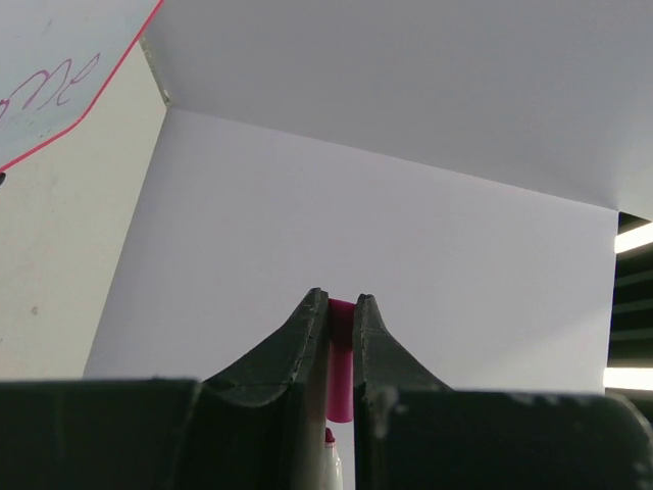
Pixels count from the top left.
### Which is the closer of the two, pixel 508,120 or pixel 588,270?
pixel 508,120

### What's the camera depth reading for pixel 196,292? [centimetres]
76.0

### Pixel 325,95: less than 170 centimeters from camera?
yes

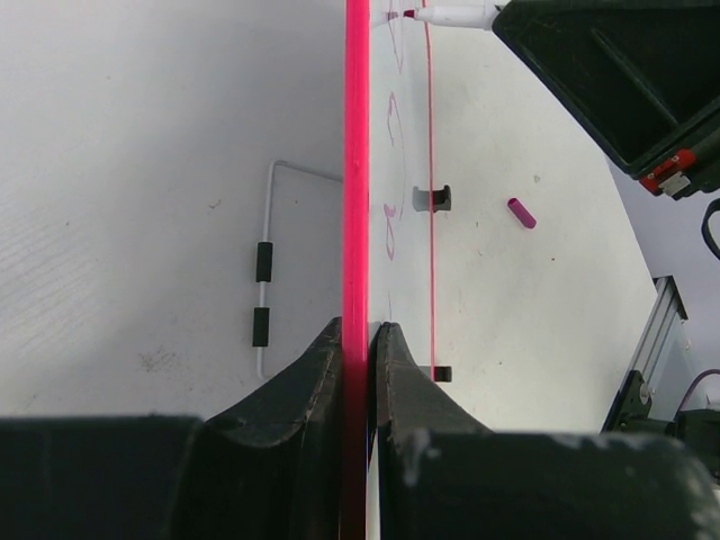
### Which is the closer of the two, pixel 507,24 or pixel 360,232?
pixel 360,232

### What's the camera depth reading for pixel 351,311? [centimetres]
11.2

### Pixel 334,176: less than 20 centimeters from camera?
no

